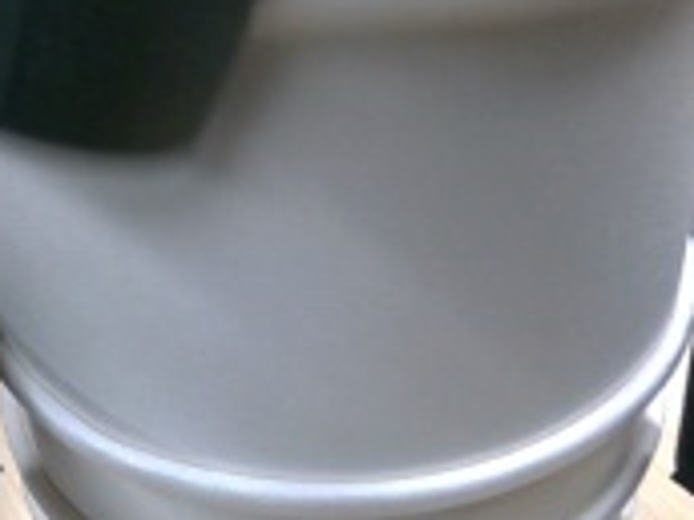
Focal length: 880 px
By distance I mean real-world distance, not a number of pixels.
The distance separating the spot at column 155, row 288 and the spot at column 312, row 296 is roughly 0.5 in.
Straight-line distance, the spot at column 119, row 473 to the spot at column 526, row 457: 1.3 in.
Looking through the camera, the spot at column 332, row 493 is about 2.8 in away.
Seen from the camera, the spot at column 526, row 457 lies at a depth of 2.9 in.
The spot at column 264, row 497 lies at a distance from the spot at column 82, row 505 of about 0.8 in.
